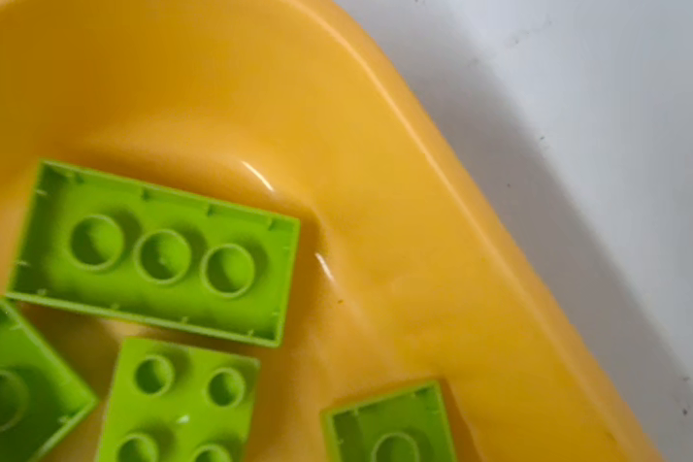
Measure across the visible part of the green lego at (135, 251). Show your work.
Actual size ~ 6.3 cm
Opposite edges: (24, 229), (289, 282)
Apparent size = sqrt((289 - 24)**2 + (282 - 229)**2) = 270 px
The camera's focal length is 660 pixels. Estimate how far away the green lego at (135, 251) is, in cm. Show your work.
Depth = focal length * actual size / apparent size = 660 * 6.3 / 270 = 15.4 cm
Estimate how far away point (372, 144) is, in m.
0.14
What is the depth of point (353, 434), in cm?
16.8
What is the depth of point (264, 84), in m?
0.15
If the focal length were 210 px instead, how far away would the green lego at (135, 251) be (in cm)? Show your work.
Depth = focal length * actual size / apparent size = 210 * 6.3 / 270 = 4.9 cm
